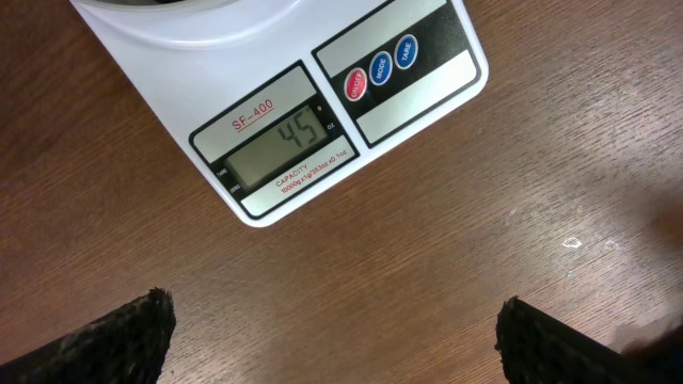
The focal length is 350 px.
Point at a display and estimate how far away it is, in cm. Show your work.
Pixel: (295, 134)
Opposite edges: (235, 173), (318, 120)
Span in pixels = sqrt((318 - 235)^2 + (173 - 120)^2) = 98 px
Real span: about 5.1 cm
Depth = focal length * real span / span in pixels = 350 * 5.1 / 98 = 18.2 cm
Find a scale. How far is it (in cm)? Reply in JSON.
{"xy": [288, 85], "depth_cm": 16.7}
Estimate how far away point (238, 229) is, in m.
0.206
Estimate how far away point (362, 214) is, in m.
0.207
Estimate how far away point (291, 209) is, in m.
0.189
